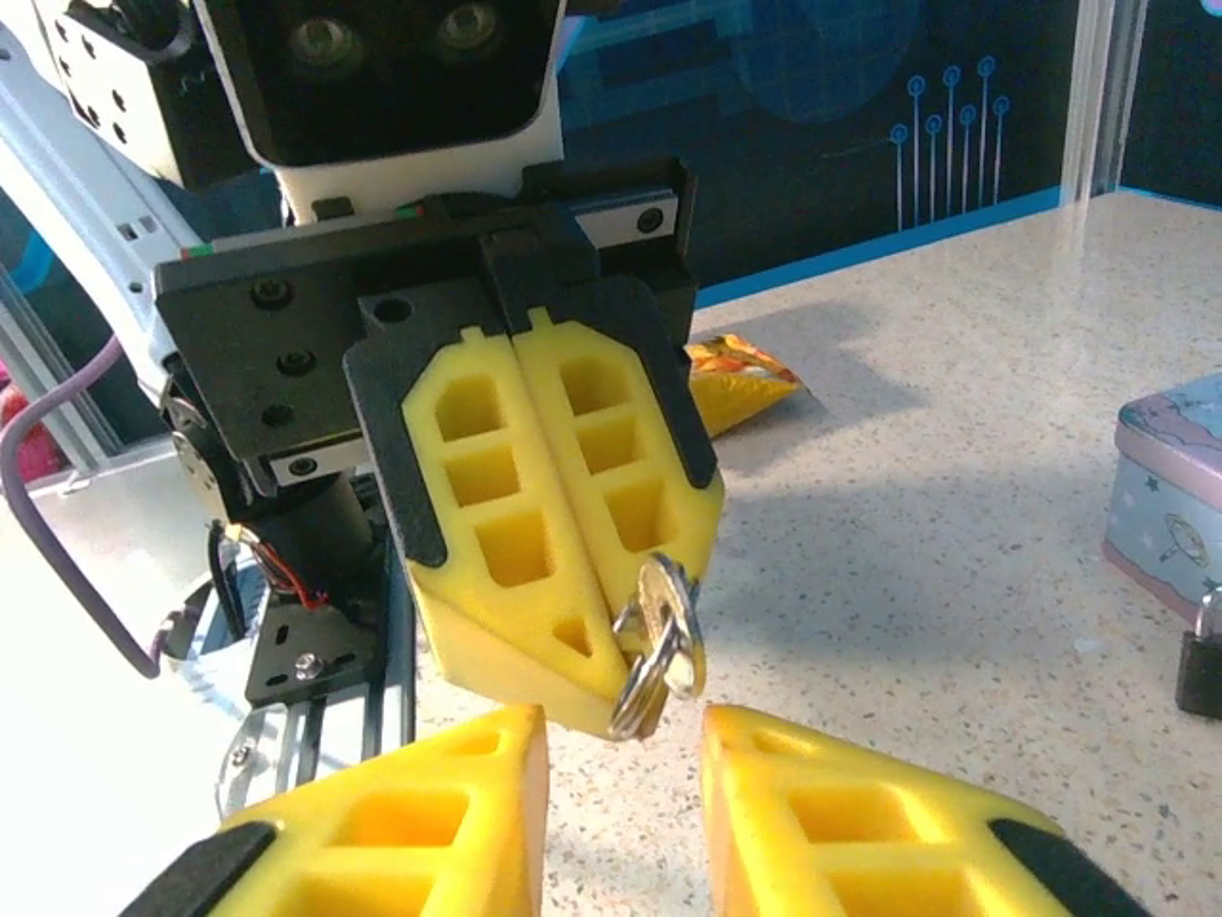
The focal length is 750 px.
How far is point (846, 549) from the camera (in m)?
0.380
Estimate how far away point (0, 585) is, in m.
0.532
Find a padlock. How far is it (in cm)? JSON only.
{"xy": [1190, 688], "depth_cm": 26.5}
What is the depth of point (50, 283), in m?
0.610
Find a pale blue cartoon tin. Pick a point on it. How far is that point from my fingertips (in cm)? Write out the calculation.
Where the fingertips would meet: pixel (624, 743), depth ≈ 9.3 cm
Pale blue cartoon tin: pixel (1165, 524), depth ≈ 29.7 cm
Forward = object depth - fingertip depth = 29.7 - 9.3 = 20.4 cm
Right of the fingertips ≈ 22.0 cm
Down from the fingertips ≈ -1.1 cm
Straight-line distance = √(forward² + right² + down²) = √(20.4² + 22.0² + (-1.1)²) = 30.0 cm
